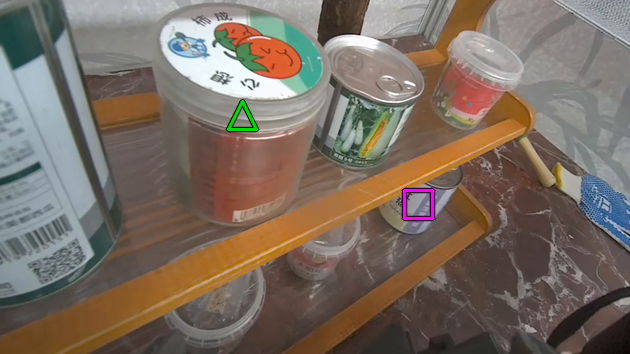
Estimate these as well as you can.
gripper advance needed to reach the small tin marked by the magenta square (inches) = 9.8
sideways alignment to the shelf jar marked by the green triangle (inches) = 1.7 left
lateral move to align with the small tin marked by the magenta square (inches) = 3.3 right
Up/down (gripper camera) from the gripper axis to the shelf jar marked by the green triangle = up
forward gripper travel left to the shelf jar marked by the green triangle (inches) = 2.8
